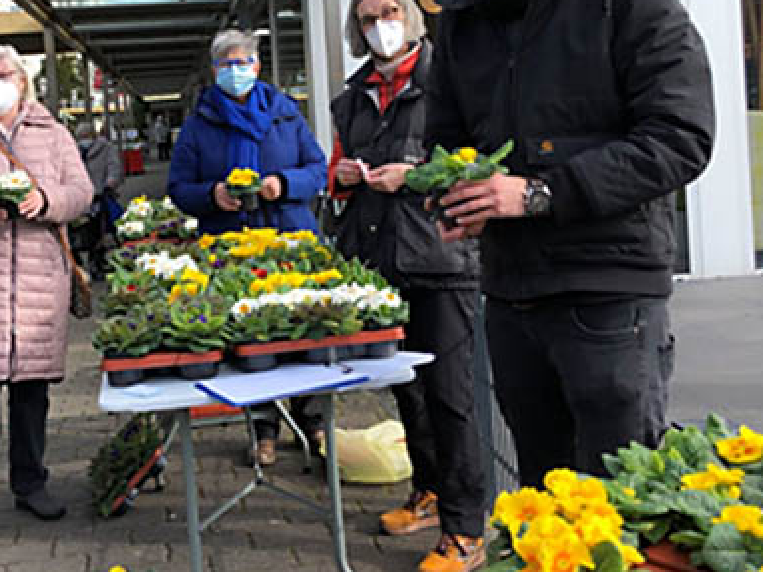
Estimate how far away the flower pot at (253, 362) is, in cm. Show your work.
Opposite edges: (233, 359), (277, 364)
Physical span ~ 13.4 cm
Span in pixels = sqrt((277 - 233)**2 + (364 - 359)**2) = 44 px
Focal length ~ 1020 px
Depth = focal length * physical span / span in pixels = 1020 * 13.4 / 44 = 310.6 cm
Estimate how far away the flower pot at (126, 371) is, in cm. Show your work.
Opposite edges: (104, 375), (148, 370)
Physical span ~ 13.0 cm
Span in pixels = sqrt((148 - 104)**2 + (375 - 370)**2) = 44 px
Depth = focal length * physical span / span in pixels = 1020 * 13.0 / 44 = 301.4 cm
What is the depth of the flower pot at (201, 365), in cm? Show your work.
Opposite edges: (179, 366), (222, 362)
Physical span ~ 12.6 cm
Span in pixels = sqrt((222 - 179)**2 + (366 - 362)**2) = 43 px
Depth = focal length * physical span / span in pixels = 1020 * 12.6 / 43 = 298.9 cm
